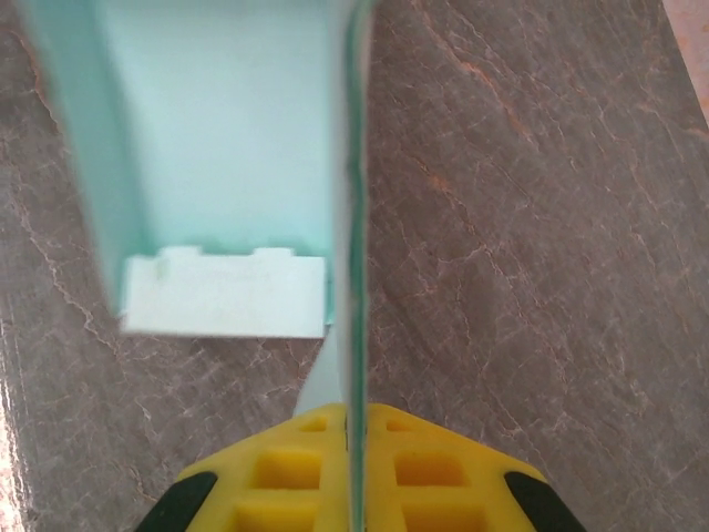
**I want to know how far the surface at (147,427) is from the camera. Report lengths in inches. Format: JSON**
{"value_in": 9.7}

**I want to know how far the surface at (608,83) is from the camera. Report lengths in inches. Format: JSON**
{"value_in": 16.5}

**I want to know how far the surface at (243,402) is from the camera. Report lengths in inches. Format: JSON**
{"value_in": 10.5}

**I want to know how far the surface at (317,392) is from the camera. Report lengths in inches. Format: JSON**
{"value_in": 11.0}

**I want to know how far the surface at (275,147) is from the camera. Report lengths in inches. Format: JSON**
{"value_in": 8.2}

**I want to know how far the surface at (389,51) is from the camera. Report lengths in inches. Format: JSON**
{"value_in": 13.6}

